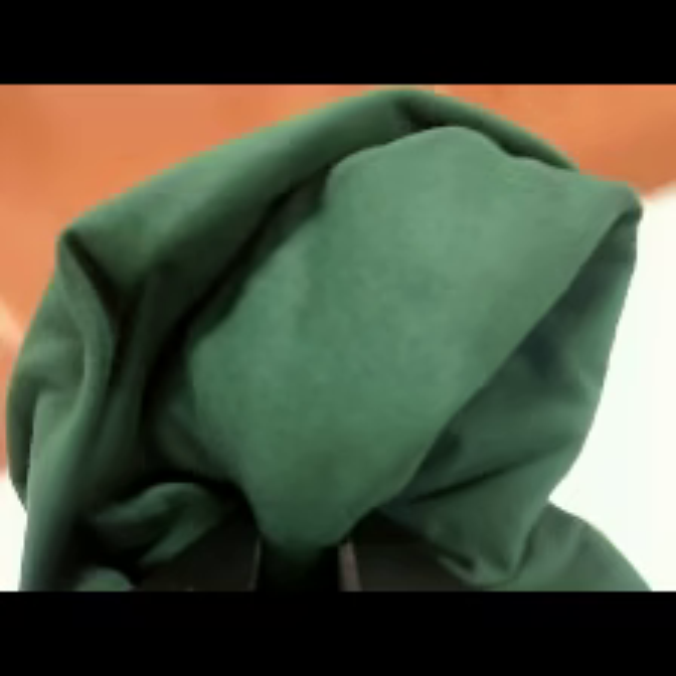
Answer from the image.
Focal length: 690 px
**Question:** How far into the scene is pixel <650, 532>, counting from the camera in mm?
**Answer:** Approx. 422mm.

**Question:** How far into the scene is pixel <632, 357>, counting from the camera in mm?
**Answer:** Approx. 473mm.

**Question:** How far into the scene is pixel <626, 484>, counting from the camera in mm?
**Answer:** Approx. 439mm.

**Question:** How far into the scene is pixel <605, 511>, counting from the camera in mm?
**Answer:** Approx. 432mm.

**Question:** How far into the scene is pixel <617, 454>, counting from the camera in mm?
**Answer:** Approx. 448mm.

